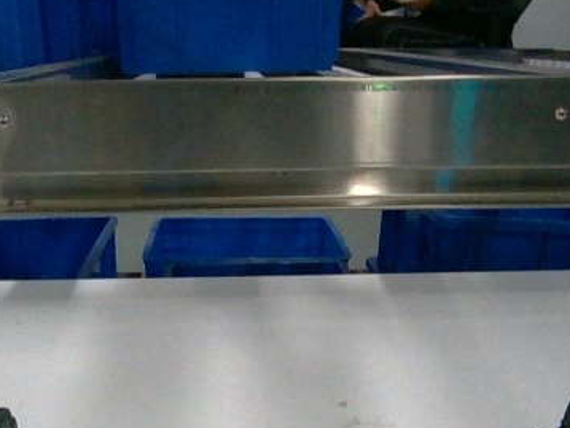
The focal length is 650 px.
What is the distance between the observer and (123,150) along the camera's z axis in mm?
480

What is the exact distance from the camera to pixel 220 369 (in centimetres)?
44.9

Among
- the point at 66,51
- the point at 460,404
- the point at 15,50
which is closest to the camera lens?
the point at 460,404

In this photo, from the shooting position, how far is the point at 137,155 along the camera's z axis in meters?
0.482

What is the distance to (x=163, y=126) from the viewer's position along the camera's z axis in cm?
47.7

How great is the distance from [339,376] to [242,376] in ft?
0.222

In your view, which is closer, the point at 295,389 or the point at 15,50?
the point at 295,389

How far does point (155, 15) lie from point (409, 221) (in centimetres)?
46.7

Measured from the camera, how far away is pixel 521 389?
0.442 metres

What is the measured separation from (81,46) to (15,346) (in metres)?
0.603

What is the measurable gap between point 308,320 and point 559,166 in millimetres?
226

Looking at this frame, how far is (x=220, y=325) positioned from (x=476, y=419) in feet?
0.656

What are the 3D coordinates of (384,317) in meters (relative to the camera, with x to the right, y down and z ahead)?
(0.079, 0.084, 0.518)

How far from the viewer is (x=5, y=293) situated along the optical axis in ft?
1.741

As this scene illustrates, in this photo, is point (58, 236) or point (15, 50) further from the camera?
point (58, 236)

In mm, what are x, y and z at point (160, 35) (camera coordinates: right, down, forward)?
(-178, -250, 935)

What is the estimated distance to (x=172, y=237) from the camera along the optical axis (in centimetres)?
142.4

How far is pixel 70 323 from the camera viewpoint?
49.5 centimetres

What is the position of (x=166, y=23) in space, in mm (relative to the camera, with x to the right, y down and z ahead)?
(-168, -266, 932)

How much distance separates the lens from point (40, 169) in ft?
1.571

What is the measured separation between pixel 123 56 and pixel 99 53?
0.070 metres

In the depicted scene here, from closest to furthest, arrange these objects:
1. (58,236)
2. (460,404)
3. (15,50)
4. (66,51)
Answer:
(460,404) → (15,50) → (66,51) → (58,236)

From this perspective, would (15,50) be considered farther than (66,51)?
No
